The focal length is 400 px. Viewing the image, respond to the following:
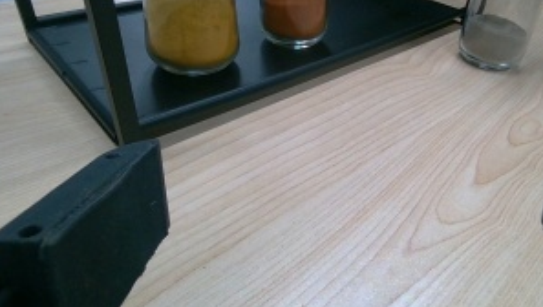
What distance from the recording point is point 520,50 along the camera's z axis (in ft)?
1.097

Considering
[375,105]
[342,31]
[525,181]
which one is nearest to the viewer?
[525,181]

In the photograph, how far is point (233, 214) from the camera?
0.218m

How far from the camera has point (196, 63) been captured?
0.293 m

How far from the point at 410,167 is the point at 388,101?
79 mm

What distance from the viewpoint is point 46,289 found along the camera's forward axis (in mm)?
62

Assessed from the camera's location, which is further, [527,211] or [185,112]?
[185,112]

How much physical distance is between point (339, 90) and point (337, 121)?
45mm

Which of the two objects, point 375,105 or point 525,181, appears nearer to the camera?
point 525,181

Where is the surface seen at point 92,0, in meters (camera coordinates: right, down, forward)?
(-0.082, -0.070, 0.187)

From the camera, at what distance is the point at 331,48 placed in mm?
354

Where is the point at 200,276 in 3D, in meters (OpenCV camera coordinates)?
(-0.032, 0.056, 0.189)

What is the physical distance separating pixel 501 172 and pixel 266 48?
0.701 feet

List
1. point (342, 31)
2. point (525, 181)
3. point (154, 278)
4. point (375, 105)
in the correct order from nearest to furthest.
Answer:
1. point (154, 278)
2. point (525, 181)
3. point (375, 105)
4. point (342, 31)

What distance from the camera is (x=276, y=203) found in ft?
0.737

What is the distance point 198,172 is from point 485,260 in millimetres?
165

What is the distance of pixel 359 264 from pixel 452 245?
0.052 m

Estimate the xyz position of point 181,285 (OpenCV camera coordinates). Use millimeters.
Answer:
(-39, 59, 186)

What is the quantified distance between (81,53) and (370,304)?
0.955ft

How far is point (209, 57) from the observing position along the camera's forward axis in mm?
293

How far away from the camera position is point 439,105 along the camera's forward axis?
30.5 cm

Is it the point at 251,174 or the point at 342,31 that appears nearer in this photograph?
the point at 251,174

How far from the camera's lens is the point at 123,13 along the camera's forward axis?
1.319 feet
